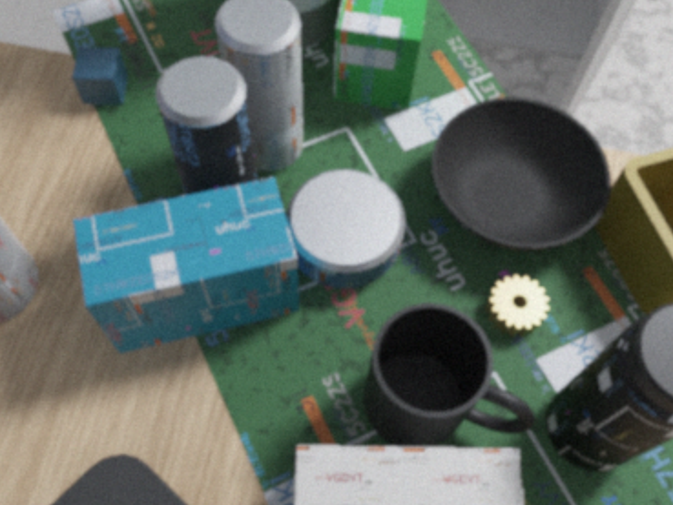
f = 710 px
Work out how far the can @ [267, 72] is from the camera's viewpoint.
The can @ [267, 72] appears at a camera distance of 462 millimeters.
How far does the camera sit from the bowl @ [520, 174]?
The camera is separated from the bowl @ [520, 174] by 564 millimeters.
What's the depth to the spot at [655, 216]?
The distance between the lens and the spot at [655, 216] is 478 millimeters.
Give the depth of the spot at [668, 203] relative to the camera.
The spot at [668, 203] is at a depth of 548 millimeters.
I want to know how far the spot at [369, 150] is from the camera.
The z-distance from the camera to the spot at [369, 150] is 575 millimeters.
